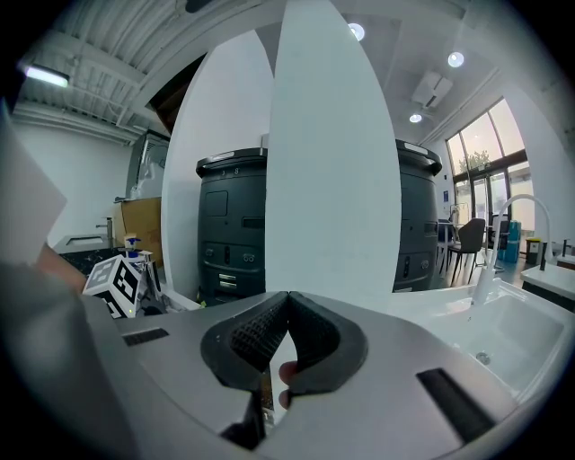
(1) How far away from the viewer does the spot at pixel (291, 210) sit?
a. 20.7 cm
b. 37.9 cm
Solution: a
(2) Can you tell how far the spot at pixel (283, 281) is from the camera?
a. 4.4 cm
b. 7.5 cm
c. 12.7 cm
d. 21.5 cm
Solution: d
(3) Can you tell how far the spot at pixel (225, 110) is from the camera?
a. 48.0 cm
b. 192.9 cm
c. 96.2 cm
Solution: c
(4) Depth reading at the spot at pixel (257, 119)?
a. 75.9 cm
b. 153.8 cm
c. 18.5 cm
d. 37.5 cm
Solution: b
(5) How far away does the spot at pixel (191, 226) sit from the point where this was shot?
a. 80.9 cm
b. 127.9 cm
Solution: a
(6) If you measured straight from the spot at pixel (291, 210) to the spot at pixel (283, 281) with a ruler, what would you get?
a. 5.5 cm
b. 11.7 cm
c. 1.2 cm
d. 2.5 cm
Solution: b
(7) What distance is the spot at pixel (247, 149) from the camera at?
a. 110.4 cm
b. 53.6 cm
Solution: b
